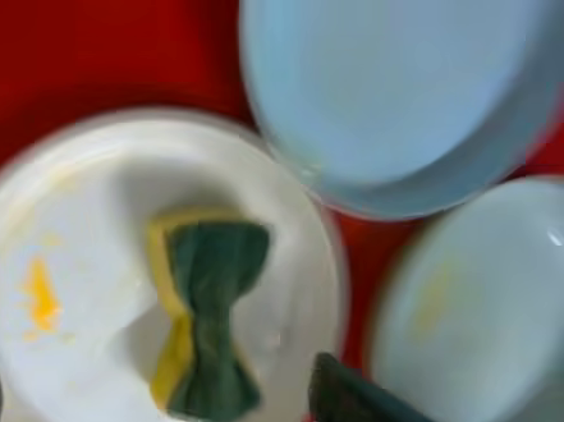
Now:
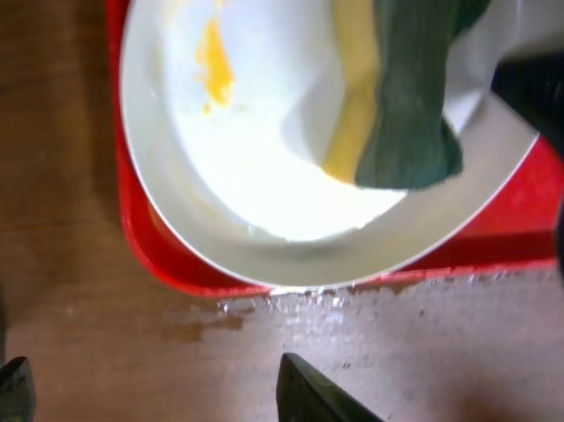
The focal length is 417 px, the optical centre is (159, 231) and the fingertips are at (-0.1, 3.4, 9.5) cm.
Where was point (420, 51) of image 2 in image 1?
[210, 308]
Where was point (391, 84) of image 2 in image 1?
[198, 328]
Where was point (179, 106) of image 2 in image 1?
[5, 331]
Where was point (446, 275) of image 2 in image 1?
out of view
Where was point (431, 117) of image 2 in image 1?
[221, 364]
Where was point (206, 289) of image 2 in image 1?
out of view
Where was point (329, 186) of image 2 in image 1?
[150, 404]
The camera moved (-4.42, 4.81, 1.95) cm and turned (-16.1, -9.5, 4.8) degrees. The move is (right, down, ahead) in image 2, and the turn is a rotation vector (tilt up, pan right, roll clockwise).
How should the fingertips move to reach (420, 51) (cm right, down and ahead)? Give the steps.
Match in image 1: (210, 308)
Lens distortion: small
With the camera's turn undone = (210, 308) rotated by (16.1, 9.5, -4.8) degrees = (283, 183)
Disparity in x = 283 − 420 = -137 px
Pixels from centre = 283 − 159 = 124 px
Depth = (focal length × move right − pixels from centre × move ahead) ÷ disparity = (417 × (-4.42) − 124 × 1.95) ÷ (-137) = (-1843.14 − 241.8) ÷ (-137) = -2084.94 ÷ (-137) = 15.2 cm
Right of the camera = (x − centre x) × depth ÷ focal length = (420 − 159) × 15.2 ÷ 417 = 9.5 cm
Down from the camera = (y − centre y) × depth ÷ focal length = (51 − 231) × 15.2 ÷ 417 = -6.6 cm
From the fingertips = (right, down, depth) − fingertips = (9.5, -6.6, 15.2) − (-0.1, 3.4, 9.5) = (9.6, -10.0, 5.7) cm
Between the fingers? no
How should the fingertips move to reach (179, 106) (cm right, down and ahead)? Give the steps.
Match in image 1: (5, 331)
Lens distortion: small
With the camera's turn undone = (5, 331) rotated by (16.1, 9.5, -4.8) degrees = (87, 219)
Disparity in y = 219 − 106 = 113 px
Pixels from centre = 219 − 231 = -12 px
Depth = (focal length × move down − pixels from centre × move ahead) ÷ disparity = (417 × 4.81 − (-12) × 1.95) ÷ 113 = (2005.77 − (-23.4)) ÷ 113 = 2029.17 ÷ 113 = 18.0 cm
Right of the camera = (x − centre x) × depth ÷ focal length = (179 − 159) × 18.0 ÷ 417 = 0.9 cm
Down from the camera = (y − centre y) × depth ÷ focal length = (106 − 231) × 18.0 ÷ 417 = -5.4 cm
From the fingertips = (right, down, depth) − fingertips = (0.9, -5.4, 18.0) − (-0.1, 3.4, 9.5) = (1.0, -8.8, 8.5) cm
Between the fingers? no
